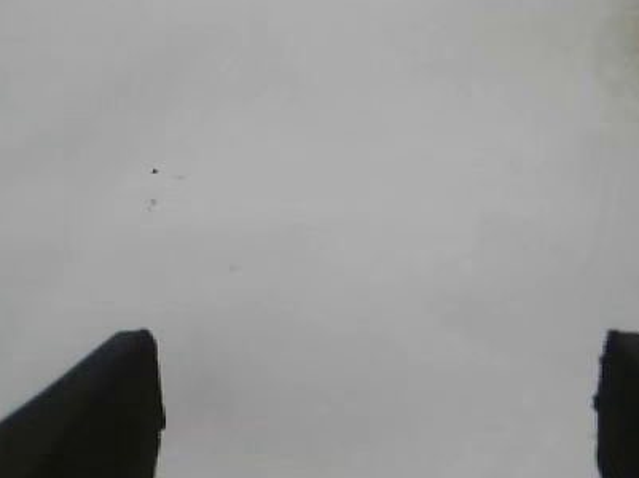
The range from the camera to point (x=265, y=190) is 42.6 cm.
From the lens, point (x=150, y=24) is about 49.4 cm away.
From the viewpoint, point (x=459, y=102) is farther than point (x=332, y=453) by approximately 9.9 cm.
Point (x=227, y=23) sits 49.2 cm from the camera.
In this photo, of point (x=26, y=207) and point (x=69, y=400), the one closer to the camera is point (x=69, y=400).
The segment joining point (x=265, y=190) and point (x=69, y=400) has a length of 32.8 cm.
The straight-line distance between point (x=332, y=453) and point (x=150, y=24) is 28.0 cm.
